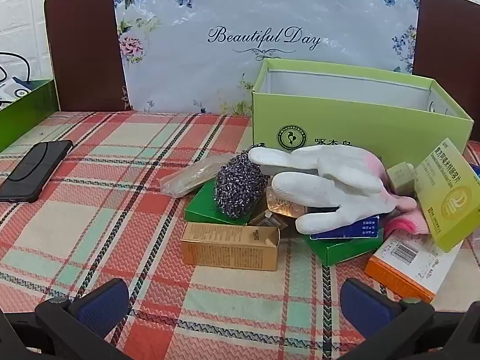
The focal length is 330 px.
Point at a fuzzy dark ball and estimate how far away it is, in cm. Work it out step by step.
Position in the image: (240, 188)
Edges: (235, 156), (247, 217)
Apparent size = sqrt((247 - 235)^2 + (217 - 156)^2) = 62 px
Physical size: about 5.9 cm
Distance = focal length * physical size / apparent size = 330 * 5.9 / 62 = 31.4 cm
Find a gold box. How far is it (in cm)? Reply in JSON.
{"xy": [229, 250], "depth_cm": 27.4}
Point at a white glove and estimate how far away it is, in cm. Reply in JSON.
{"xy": [327, 184], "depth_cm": 24.1}
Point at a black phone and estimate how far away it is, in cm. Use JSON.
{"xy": [35, 170], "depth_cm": 40.2}
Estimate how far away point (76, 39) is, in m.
0.52
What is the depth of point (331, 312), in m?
0.24
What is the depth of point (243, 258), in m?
0.28
